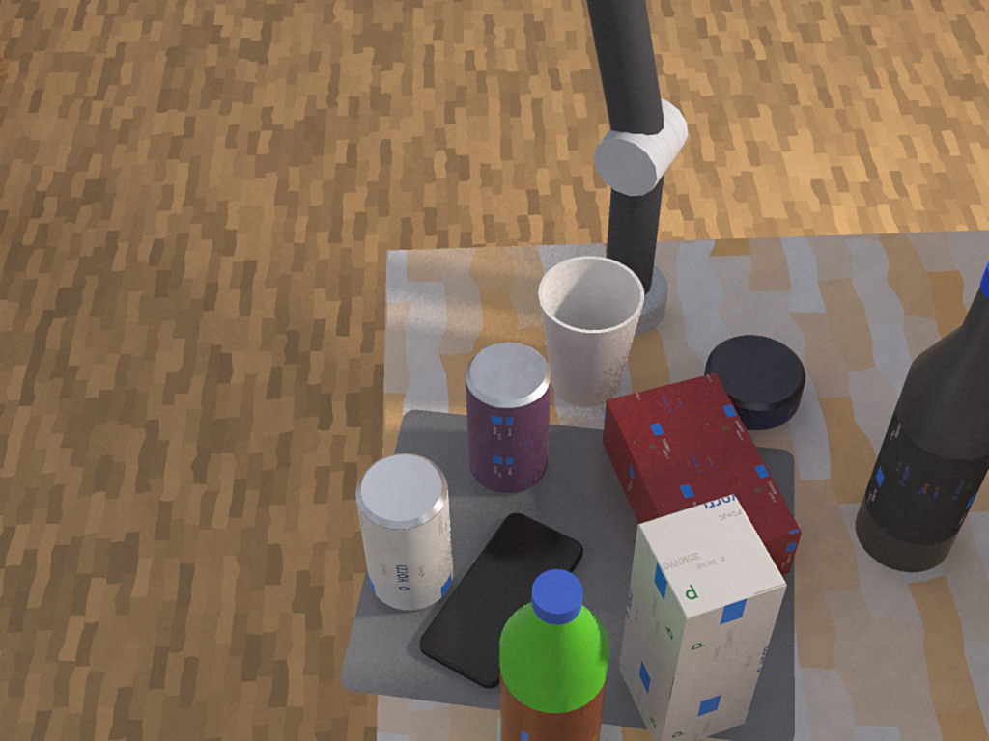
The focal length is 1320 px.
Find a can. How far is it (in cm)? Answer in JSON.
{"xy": [406, 531], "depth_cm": 92.7}
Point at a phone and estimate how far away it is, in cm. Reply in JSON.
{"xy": [495, 596], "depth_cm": 101.4}
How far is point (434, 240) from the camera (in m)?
2.27
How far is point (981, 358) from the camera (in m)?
0.87
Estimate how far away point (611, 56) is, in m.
0.99
